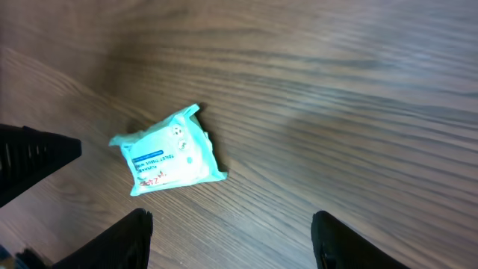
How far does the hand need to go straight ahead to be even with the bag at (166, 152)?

Estimated 0.135 meters.

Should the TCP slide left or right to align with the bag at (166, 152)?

Easy: left.

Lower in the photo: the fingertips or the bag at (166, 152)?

The fingertips are lower in the photo.

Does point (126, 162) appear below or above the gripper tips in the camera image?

Point (126, 162) appears above the gripper tips in the camera image.

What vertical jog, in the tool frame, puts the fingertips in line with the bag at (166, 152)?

The gripper should go 0.044 meters down.

